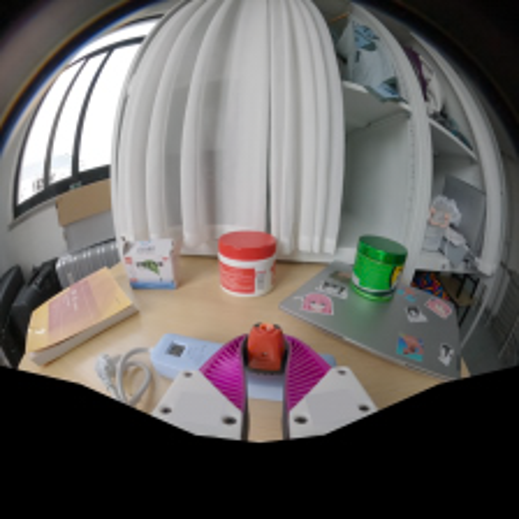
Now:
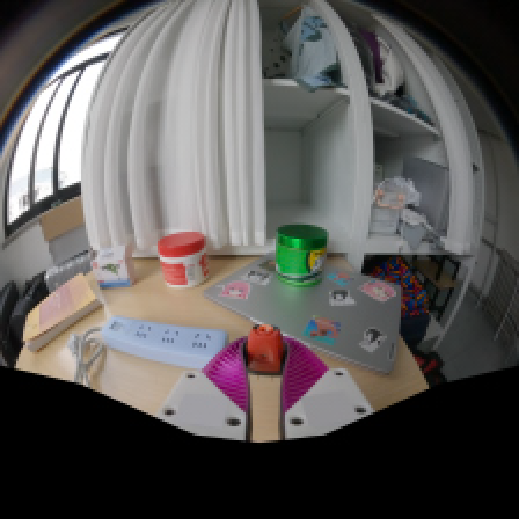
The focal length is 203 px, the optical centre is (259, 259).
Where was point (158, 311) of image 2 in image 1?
[222, 326]
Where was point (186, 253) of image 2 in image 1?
[258, 257]
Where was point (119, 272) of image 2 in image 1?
[161, 271]
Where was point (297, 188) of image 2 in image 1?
hidden
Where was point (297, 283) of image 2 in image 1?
[374, 298]
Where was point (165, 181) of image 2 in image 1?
[224, 170]
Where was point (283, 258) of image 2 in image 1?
[366, 271]
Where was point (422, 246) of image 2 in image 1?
[460, 265]
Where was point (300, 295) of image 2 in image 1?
[378, 310]
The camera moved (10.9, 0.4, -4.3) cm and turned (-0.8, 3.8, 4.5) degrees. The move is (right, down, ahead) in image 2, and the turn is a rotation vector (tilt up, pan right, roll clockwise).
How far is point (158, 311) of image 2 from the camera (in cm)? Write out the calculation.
Match in image 1: (222, 326)
Lens distortion: too large to triangulate
Depth: about 30.4 cm
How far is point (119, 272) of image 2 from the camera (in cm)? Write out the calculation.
Match in image 1: (161, 271)
Lens distortion: too large to triangulate
Depth: about 35.4 cm
